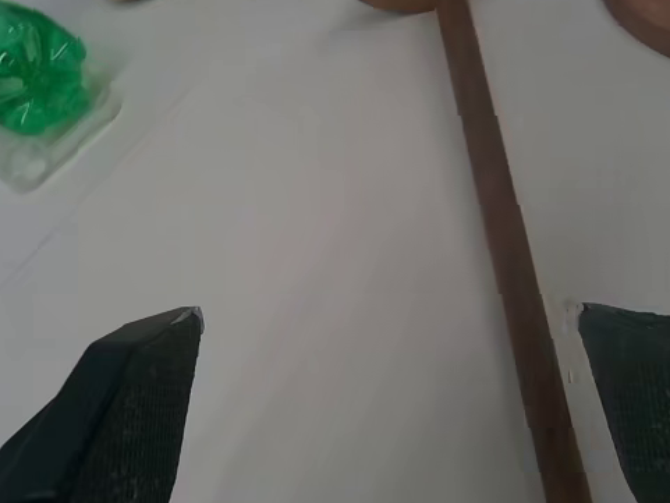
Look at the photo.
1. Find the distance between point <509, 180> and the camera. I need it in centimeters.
The depth is 20.4 cm.
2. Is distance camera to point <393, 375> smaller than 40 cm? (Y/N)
Y
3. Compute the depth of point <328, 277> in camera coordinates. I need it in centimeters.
Depth: 21.5 cm.
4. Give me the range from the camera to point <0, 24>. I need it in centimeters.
That's 29.0 cm.
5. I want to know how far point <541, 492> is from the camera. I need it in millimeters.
154 mm from the camera.
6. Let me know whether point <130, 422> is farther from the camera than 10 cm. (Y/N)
N
